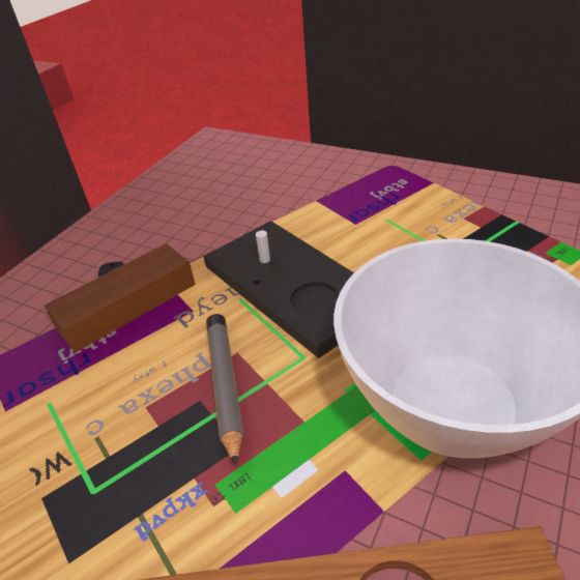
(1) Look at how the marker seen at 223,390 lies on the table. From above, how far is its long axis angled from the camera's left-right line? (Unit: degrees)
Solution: 79°.
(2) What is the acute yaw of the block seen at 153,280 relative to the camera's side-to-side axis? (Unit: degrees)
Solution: 41°.
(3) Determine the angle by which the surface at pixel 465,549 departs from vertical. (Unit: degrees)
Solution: 90°.
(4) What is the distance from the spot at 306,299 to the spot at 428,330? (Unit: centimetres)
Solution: 9.0cm.
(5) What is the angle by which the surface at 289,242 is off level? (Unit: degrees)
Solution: 0°.
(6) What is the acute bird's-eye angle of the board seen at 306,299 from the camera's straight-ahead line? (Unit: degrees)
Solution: 35°.
